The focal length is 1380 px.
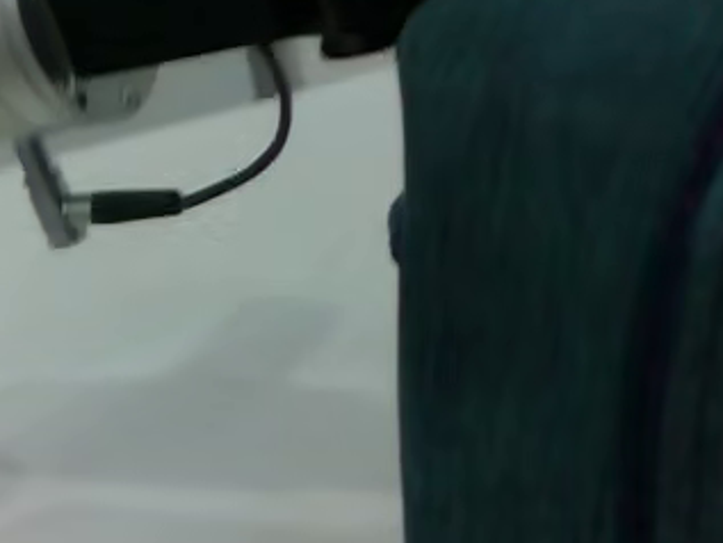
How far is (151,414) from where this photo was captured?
0.457m

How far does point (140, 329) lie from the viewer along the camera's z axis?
0.514m

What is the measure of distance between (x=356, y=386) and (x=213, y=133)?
0.289 m

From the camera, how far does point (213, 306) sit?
527mm

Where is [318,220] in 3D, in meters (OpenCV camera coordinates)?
(-0.019, -0.022, 0.594)

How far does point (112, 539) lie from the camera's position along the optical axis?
1.292ft

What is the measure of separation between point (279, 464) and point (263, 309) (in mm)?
108

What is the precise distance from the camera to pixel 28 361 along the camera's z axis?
0.500 metres

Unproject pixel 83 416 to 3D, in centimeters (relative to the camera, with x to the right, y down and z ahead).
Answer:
(-9.4, 4.9, 45.9)

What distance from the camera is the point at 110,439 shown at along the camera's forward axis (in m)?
0.445

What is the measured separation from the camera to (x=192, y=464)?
427 millimetres

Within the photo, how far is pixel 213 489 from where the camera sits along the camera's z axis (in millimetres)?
413

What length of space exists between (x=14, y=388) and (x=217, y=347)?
0.074m

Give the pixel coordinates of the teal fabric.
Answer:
(648, 370)
